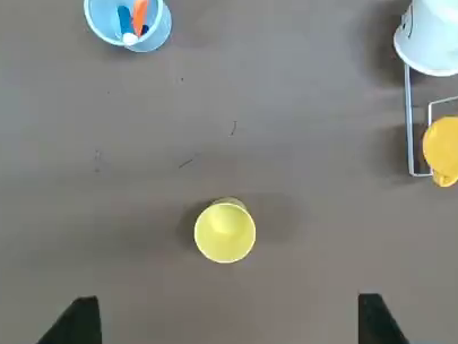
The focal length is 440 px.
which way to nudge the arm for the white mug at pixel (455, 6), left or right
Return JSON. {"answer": "right"}
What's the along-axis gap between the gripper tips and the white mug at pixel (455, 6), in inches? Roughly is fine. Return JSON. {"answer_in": 12}
